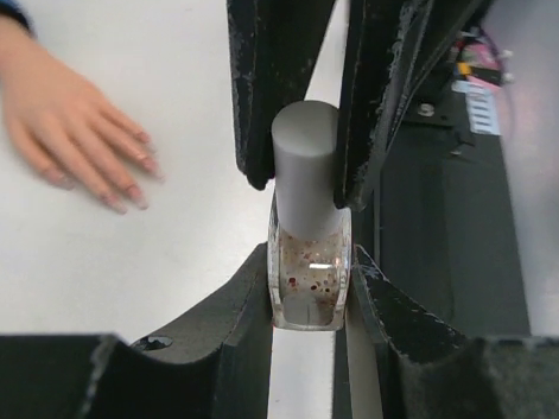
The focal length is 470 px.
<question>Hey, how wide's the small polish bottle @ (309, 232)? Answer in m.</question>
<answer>about 0.020 meters</answer>
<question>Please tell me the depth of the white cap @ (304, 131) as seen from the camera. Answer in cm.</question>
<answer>about 9.4 centimeters</answer>
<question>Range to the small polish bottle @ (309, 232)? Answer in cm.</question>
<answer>about 11.3 centimeters</answer>
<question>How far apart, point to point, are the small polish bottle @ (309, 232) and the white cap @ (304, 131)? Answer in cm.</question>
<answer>about 2.9 centimeters</answer>
